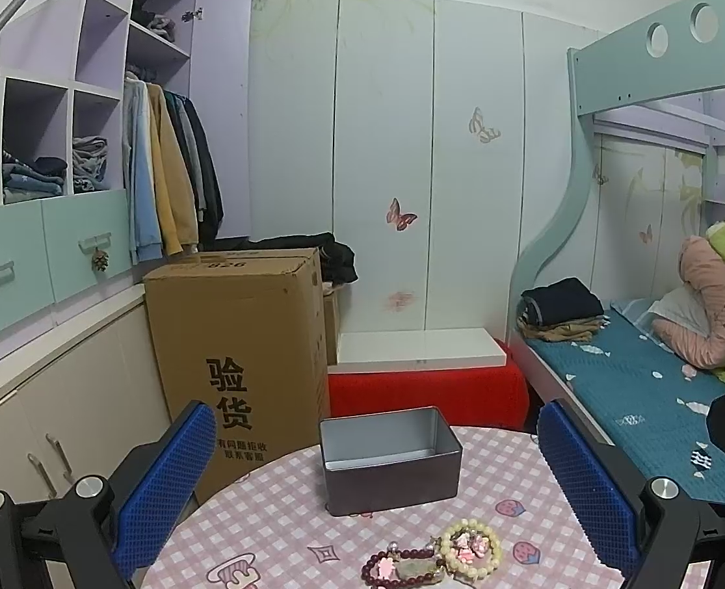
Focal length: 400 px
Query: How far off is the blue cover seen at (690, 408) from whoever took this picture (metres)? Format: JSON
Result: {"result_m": 0.897}
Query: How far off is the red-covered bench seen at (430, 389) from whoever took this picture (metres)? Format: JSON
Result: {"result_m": 1.445}
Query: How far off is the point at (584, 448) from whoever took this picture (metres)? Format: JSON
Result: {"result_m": 0.081}
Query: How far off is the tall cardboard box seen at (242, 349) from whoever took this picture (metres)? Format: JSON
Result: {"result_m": 1.000}
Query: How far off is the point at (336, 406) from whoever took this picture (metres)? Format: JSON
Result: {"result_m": 1.461}
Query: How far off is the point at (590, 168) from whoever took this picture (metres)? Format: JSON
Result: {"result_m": 1.533}
